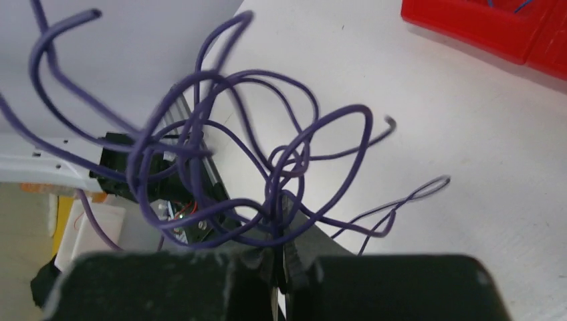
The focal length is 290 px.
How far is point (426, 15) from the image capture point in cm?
25.5

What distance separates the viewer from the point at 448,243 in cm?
22.1

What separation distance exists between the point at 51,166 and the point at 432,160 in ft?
1.435

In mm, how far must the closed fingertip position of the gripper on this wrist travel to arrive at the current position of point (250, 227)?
55

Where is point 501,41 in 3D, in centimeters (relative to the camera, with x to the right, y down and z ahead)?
(16.2, -8.7, 20.8)

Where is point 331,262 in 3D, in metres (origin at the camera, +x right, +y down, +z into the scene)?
(0.005, 0.011, 0.031)

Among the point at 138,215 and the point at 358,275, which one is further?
the point at 138,215

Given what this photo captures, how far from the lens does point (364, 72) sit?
32.2cm

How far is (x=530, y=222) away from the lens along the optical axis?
0.193 meters

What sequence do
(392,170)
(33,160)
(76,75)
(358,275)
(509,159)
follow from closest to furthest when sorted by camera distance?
1. (358,275)
2. (509,159)
3. (392,170)
4. (33,160)
5. (76,75)

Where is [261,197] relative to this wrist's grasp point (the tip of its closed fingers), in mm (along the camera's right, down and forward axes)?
(-24, 31, 224)

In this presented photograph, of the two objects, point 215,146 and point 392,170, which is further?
point 215,146

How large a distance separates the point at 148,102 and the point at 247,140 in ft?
1.256

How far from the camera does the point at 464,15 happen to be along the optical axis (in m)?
0.225

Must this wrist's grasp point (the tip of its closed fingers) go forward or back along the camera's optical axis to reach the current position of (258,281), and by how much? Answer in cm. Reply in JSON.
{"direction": "back", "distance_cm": 10.7}

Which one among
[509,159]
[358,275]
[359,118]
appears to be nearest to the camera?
[358,275]

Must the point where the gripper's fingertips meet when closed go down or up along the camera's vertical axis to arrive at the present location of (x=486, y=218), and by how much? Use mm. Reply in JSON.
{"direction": "down", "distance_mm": 26}

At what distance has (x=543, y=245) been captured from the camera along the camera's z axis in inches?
7.31

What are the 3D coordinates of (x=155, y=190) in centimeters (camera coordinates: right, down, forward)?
(-19.4, 4.8, 44.4)

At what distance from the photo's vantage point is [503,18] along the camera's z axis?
201 millimetres

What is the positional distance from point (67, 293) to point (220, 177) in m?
0.423

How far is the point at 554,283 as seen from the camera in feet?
0.582

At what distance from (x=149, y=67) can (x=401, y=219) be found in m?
0.609

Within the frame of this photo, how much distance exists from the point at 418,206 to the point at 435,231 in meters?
0.024

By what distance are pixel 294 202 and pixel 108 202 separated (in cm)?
66.6

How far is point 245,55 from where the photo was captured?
19.70 inches

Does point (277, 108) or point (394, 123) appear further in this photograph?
point (277, 108)
